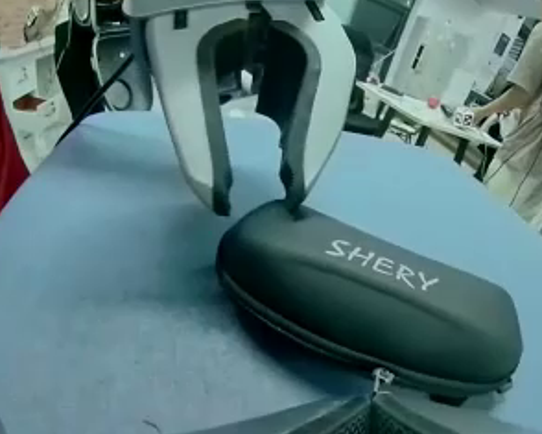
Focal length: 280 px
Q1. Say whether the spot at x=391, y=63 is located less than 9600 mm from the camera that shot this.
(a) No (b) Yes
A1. b

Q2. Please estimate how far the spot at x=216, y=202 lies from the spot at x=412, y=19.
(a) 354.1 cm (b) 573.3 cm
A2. b

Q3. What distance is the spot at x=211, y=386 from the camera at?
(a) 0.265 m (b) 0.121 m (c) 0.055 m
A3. b

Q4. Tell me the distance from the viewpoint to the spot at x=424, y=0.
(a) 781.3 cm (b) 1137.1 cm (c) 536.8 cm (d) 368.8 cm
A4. d

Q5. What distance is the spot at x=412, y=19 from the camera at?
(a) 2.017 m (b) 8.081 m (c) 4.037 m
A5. c

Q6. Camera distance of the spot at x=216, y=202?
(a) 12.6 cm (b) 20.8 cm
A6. a

